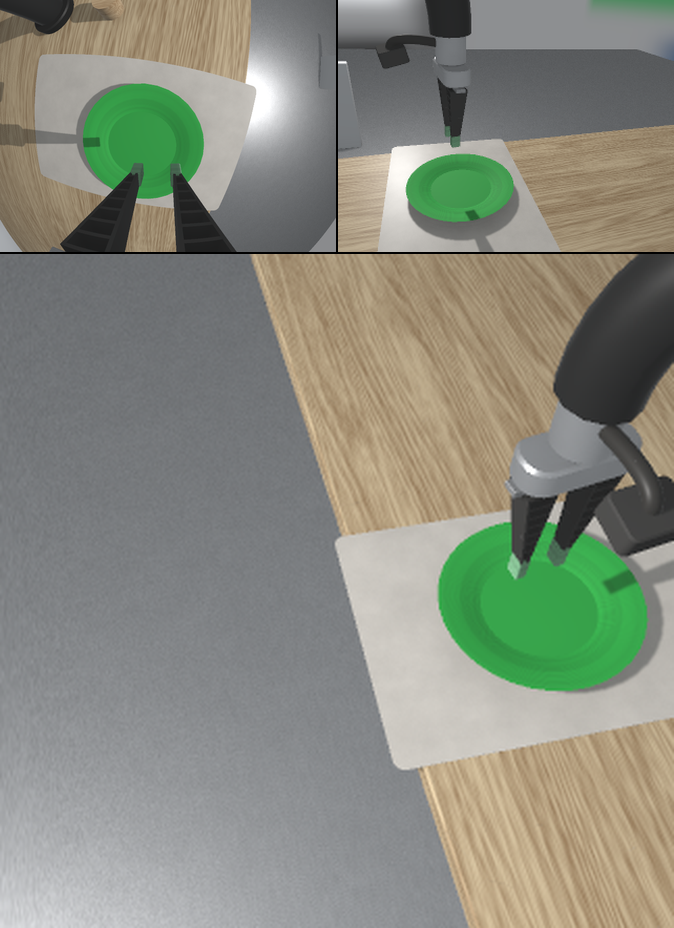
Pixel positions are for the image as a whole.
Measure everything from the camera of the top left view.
**Question:** For this image, determine the depth of the spot at (105, 18). Give it in cm. Answer in a sentence.
**Answer:** The camera sees the spot at (105, 18) at a depth of 19.7 cm.

**Question:** From the viewpoint of this shot, is the cylinder seen at (108, 8) under 8 cm away? (yes/no)
**Answer:** No

**Question:** How much distance separates the camera from the spot at (206, 172), in cm? Answer in a sentence.
**Answer:** Judging by eye, the spot at (206, 172) is 27.2 cm from the camera.

